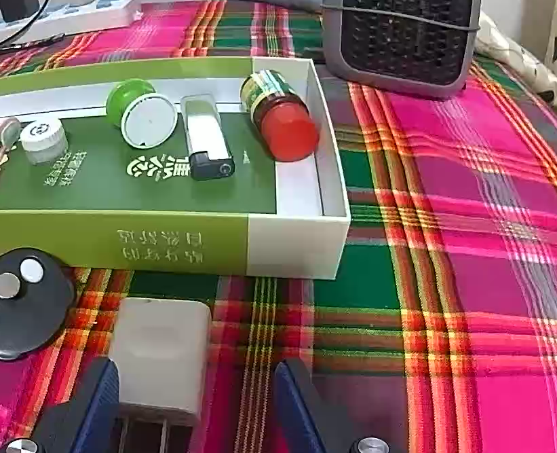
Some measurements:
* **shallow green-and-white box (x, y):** (114, 239)
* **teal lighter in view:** no
